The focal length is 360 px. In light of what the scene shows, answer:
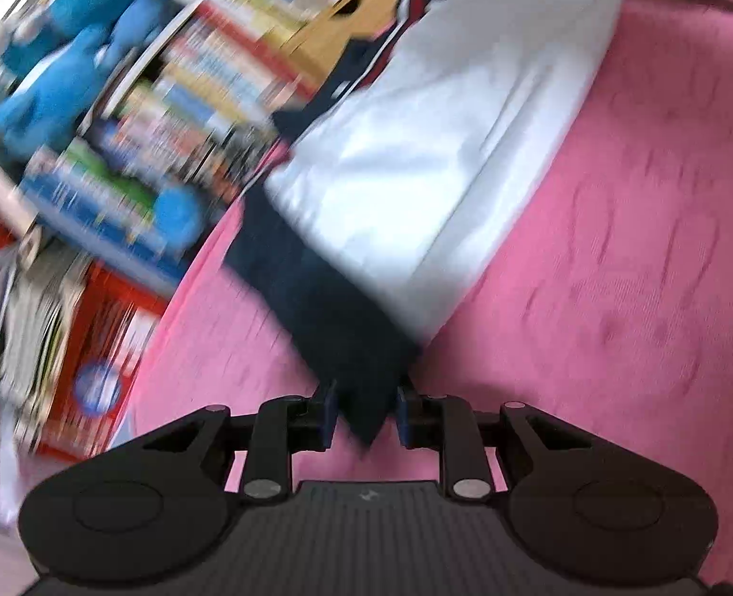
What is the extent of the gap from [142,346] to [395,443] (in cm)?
42.1

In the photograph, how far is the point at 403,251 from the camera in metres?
0.172

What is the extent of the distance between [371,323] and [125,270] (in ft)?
1.258

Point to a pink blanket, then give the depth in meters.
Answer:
(608, 275), 0.122 meters

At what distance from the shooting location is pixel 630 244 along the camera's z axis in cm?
11.9

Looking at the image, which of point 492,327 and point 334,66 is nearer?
point 492,327

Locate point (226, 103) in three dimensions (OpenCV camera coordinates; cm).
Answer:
(-19.3, -26.8, 41.5)

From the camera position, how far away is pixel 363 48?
0.357 meters

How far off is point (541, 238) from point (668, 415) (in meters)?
0.097

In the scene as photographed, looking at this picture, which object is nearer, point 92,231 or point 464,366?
point 464,366

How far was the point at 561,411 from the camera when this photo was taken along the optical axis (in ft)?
0.374

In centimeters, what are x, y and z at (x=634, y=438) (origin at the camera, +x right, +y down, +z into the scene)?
(9.3, 4.8, 9.1)

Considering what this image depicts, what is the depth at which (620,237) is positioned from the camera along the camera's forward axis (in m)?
0.124

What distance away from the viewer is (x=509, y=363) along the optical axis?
13.7cm

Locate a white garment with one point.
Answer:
[417, 156]

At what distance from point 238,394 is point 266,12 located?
51.7cm

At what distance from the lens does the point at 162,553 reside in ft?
0.128

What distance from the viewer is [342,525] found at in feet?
0.167

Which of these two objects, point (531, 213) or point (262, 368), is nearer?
point (531, 213)
